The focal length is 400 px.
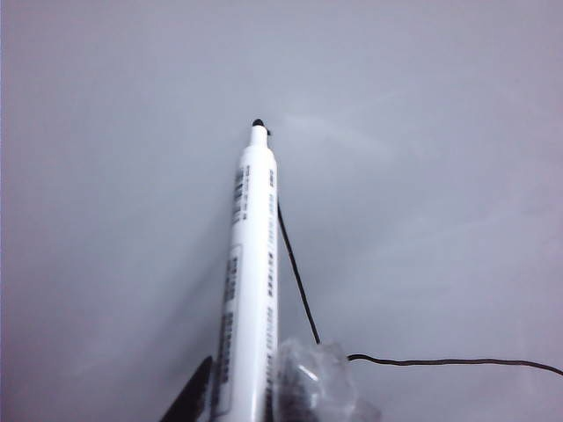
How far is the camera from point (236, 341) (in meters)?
0.095
